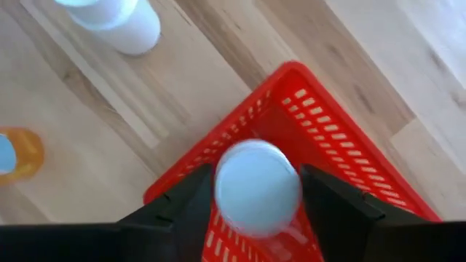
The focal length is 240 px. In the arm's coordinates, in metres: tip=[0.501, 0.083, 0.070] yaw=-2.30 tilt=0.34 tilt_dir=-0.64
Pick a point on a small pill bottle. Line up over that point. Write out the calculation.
Small pill bottle: at (255, 185)
Going straight down, the gripper lands at: (259, 171)
Error right in the picture: about -0.002 m
Error up in the picture: about -0.004 m
Picture right, in the arm's axes = (cos(yaw), sin(yaw)) = (cos(-2.30), sin(-2.30)) = (-0.666, -0.746)
Picture up, in the arm's axes = (-sin(yaw), cos(yaw)) = (0.746, -0.666)
Move = error right * picture right + error up * picture up = -0.002 * (-0.666, -0.746) + (-0.004) * (0.746, -0.666) = (-0.002, 0.004) m
Goal = tip + move = (0.501, 0.083) + (-0.002, 0.004) = (0.499, 0.087) m
Length of the move = sqrt((-0.002)^2 + 0.004^2) = 0.004 m
Lined up before the move (within 0.02 m)? 0.004 < 0.02, so yes
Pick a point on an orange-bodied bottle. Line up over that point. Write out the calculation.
Orange-bodied bottle: at (18, 154)
Going straight down, the gripper lands at: (259, 171)
Error right in the picture: about -0.158 m
Error up in the picture: about 0.001 m
Picture right, in the arm's axes = (cos(yaw), sin(yaw)) = (cos(-2.30), sin(-2.30)) = (-0.666, -0.746)
Picture up, in the arm's axes = (-sin(yaw), cos(yaw)) = (0.746, -0.666)
Move = error right * picture right + error up * picture up = -0.158 * (-0.666, -0.746) + 0.001 * (0.746, -0.666) = (0.106, 0.117) m
Goal = tip + move = (0.501, 0.083) + (0.106, 0.117) = (0.607, 0.200) m
Length of the move = sqrt(0.106^2 + 0.117^2) = 0.158 m
Lined up before the move (within 0.02 m)? 0.158 >= 0.02, so no
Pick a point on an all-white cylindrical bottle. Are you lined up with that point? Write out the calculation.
All-white cylindrical bottle: at (116, 18)
Going straight down, the gripper lands at: (259, 171)
Error right in the picture: about -0.075 m
Error up in the picture: about 0.078 m
Picture right, in the arm's axes = (cos(yaw), sin(yaw)) = (cos(-2.30), sin(-2.30)) = (-0.666, -0.746)
Picture up, in the arm's axes = (-sin(yaw), cos(yaw)) = (0.746, -0.666)
Move = error right * picture right + error up * picture up = -0.075 * (-0.666, -0.746) + 0.078 * (0.746, -0.666) = (0.108, 0.004) m
Goal = tip + move = (0.501, 0.083) + (0.108, 0.004) = (0.609, 0.087) m
Length of the move = sqrt(0.108^2 + 0.004^2) = 0.108 m
Lined up (within 0.02 m)? 0.108 >= 0.02, so no
